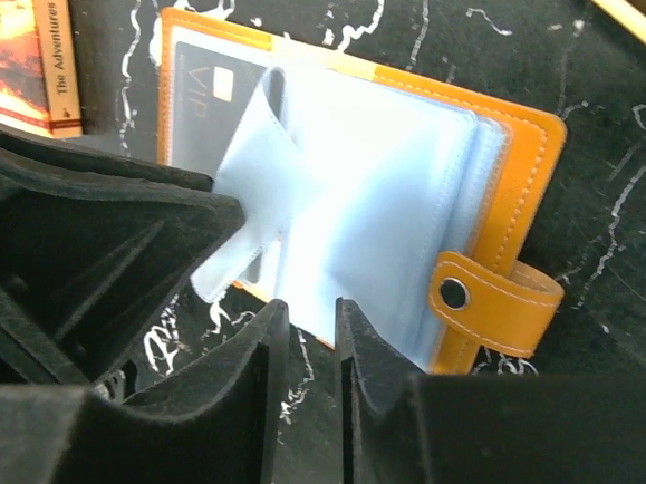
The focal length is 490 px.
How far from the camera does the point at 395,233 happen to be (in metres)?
0.146

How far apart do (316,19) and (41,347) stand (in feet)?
0.414

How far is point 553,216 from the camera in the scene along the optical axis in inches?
5.14

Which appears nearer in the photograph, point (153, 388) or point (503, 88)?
point (153, 388)

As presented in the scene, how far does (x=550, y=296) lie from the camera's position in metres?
0.125

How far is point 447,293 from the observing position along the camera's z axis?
0.137 m

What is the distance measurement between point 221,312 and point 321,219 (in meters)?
0.095

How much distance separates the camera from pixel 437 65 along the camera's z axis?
13.9 cm

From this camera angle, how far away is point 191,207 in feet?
0.523

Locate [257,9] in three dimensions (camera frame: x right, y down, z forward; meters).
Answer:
(-0.023, -0.082, 0.172)

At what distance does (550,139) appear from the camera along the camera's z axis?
119mm

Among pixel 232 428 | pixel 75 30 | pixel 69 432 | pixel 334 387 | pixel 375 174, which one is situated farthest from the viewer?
pixel 75 30

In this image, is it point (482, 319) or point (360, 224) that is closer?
point (482, 319)

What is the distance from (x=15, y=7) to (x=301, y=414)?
0.236 m

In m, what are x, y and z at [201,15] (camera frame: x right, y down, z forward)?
(-0.046, -0.087, 0.187)

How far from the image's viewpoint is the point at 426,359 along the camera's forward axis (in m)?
0.156

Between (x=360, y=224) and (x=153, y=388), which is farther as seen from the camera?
(x=360, y=224)

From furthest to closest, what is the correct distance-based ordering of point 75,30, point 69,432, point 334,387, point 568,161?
point 75,30, point 334,387, point 568,161, point 69,432

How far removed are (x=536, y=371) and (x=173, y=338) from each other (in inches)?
7.59

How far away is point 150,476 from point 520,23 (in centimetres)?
12.8

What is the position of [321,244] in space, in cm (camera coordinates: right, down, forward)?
(0.0, 0.1, 16.8)

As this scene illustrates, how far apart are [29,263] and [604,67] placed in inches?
5.98

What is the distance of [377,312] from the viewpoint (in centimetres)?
16.0
